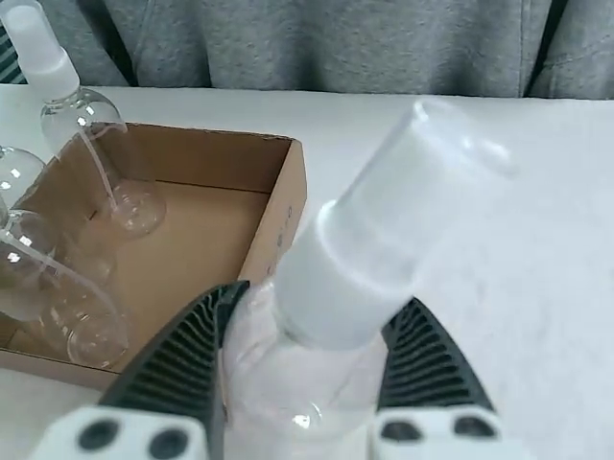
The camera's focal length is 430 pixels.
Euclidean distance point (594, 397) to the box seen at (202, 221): 257 millimeters
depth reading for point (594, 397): 212 millimeters
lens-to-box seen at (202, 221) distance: 315 millimeters
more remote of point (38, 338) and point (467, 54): Point (467, 54)
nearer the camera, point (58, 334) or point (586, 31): Point (58, 334)
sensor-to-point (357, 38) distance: 368 millimeters
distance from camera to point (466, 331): 240 millimeters
